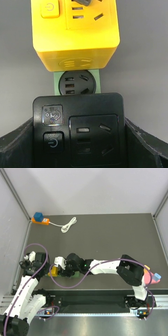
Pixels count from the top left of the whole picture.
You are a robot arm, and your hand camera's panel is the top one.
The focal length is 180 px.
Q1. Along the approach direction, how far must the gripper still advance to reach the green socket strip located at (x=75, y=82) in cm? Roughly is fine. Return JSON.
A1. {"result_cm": 4}

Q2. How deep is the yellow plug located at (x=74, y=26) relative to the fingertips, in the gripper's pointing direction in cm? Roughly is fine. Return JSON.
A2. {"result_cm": 4}

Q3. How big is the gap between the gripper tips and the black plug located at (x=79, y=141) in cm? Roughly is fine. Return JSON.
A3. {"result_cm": 4}

